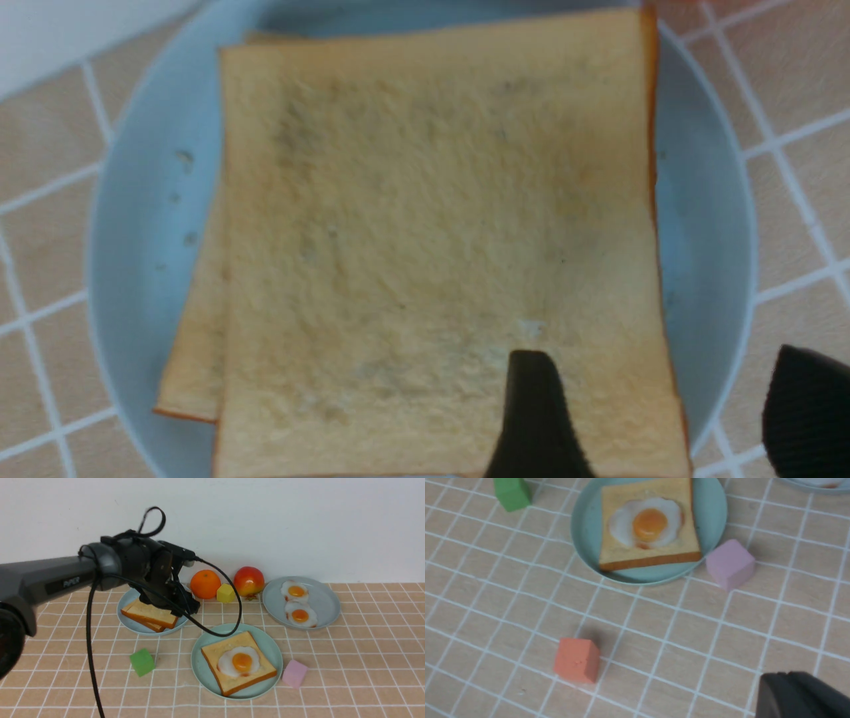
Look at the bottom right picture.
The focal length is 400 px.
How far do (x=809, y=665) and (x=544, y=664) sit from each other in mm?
275

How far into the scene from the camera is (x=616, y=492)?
0.51 m

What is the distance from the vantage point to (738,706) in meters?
0.39

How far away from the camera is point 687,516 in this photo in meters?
0.46

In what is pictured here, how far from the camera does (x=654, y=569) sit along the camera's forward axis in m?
0.47

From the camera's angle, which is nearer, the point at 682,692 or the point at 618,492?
the point at 682,692

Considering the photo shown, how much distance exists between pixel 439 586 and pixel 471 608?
0.07m

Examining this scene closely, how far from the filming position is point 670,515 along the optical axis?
18.27 inches

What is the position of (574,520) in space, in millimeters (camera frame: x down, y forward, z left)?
(-96, 502, 78)

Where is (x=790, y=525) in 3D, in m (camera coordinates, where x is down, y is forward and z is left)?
(-0.081, 0.461, -0.171)

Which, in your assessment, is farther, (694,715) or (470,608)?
(470,608)

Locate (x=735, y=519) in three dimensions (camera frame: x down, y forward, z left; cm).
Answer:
(-9.2, 47.9, -11.4)

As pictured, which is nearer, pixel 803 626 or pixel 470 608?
pixel 803 626

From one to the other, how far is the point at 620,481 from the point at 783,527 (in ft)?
0.69

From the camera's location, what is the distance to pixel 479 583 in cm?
51.7

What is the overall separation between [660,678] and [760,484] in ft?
0.86

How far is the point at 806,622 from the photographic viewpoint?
1.342 feet

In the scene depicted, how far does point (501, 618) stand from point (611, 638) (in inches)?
5.67

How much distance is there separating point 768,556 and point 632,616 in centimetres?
16.3

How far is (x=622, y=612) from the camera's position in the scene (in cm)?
45.6

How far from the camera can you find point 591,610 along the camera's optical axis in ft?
1.53
